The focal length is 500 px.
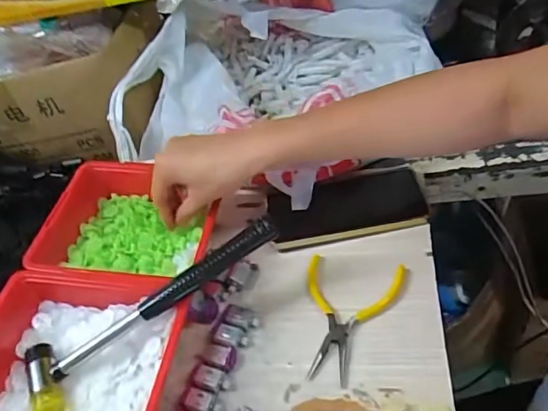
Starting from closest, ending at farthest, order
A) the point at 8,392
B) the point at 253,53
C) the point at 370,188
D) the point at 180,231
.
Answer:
1. the point at 8,392
2. the point at 180,231
3. the point at 370,188
4. the point at 253,53

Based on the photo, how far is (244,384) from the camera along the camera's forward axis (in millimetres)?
418

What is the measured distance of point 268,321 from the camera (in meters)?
0.46

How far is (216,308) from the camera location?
468 millimetres

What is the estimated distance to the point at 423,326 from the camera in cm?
41.9

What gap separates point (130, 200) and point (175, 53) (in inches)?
8.01

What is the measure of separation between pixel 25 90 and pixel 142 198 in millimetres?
190

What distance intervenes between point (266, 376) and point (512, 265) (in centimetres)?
64.4

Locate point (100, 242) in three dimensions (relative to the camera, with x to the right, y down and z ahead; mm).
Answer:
(-177, 38, 511)

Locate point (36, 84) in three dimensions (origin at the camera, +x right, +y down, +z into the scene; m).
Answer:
(-0.275, -0.140, 0.574)

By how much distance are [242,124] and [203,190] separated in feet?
0.32

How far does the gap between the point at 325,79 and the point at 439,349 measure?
0.36m

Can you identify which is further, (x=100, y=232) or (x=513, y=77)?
(x=100, y=232)

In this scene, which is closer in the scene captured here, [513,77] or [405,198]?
[513,77]

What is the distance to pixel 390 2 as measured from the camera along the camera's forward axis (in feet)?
1.86

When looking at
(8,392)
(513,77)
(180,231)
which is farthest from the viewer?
(180,231)

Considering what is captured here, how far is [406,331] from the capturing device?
418 millimetres

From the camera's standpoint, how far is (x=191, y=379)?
0.42 m

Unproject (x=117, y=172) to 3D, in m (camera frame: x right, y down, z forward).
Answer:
(-0.172, -0.037, 0.548)

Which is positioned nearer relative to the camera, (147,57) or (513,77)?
(513,77)

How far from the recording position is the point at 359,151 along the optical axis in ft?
1.38

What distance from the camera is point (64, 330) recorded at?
0.45 metres

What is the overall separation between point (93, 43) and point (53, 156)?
0.514 feet
